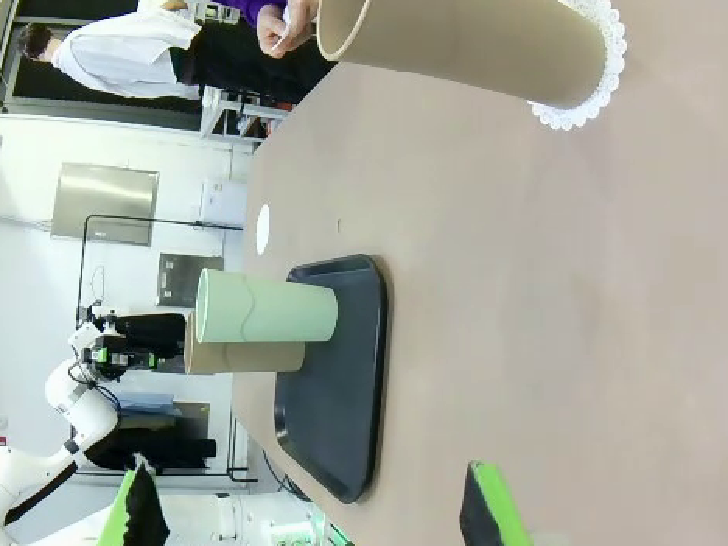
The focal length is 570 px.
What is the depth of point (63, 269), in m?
4.067
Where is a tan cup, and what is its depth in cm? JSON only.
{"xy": [409, 3], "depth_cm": 22.9}
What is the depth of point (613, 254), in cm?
28.0
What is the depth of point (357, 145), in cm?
63.8
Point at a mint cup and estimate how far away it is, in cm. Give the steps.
Pixel: (240, 307)
Opposite edges: (266, 280), (266, 341)
Apparent size = 341 - 280 = 61 px
Real size: about 7.0 cm
Depth = focal length * real size / apparent size = 570 * 7.0 / 61 = 65.4 cm
